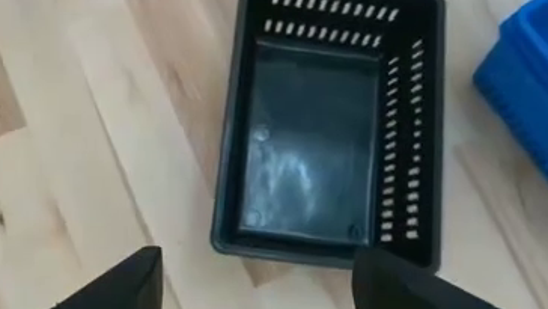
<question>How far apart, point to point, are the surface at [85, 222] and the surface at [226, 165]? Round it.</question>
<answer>Looks like 0.10 m.</answer>
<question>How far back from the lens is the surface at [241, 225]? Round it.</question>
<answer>I'd estimate 0.29 m.</answer>
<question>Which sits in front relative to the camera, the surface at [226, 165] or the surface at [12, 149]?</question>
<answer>Pretty sure it's the surface at [226, 165].</answer>
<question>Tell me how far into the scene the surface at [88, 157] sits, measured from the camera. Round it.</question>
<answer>Around 0.29 m.</answer>
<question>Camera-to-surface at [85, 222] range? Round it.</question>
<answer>Depth: 0.28 m.</answer>
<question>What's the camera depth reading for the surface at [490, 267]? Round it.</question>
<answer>About 0.32 m.</answer>
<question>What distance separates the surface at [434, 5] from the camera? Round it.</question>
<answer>The surface at [434, 5] sits about 0.29 m away.</answer>
